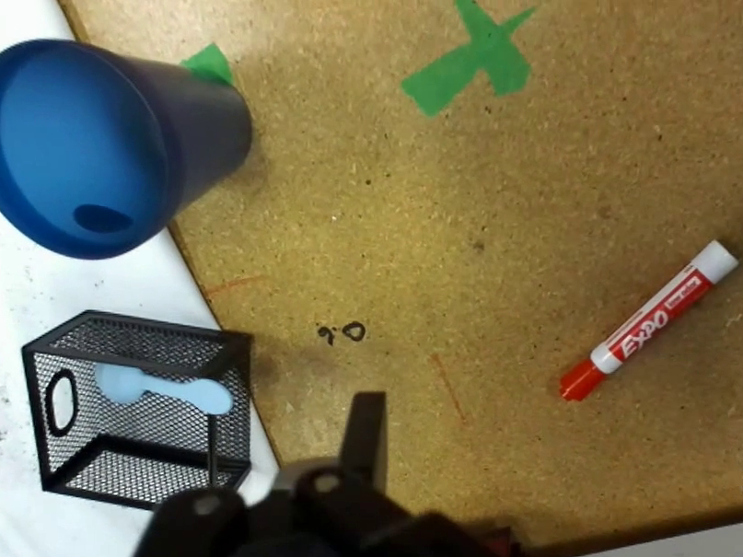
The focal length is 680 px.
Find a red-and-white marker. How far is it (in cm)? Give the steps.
Location: (712, 265)
Opposite edges: (563, 397), (726, 251)
Size in the image = √((726 − 563)² + (397 − 251)²) = 219 px
Real size ≈ 11.9 cm
Depth = focal length × real size / size in the image = 680 × 11.9 / 219 = 36.9 cm
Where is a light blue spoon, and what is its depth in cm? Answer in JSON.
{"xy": [122, 380], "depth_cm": 41.9}
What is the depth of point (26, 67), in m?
0.268
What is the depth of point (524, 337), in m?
0.402
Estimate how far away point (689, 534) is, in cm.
43.2
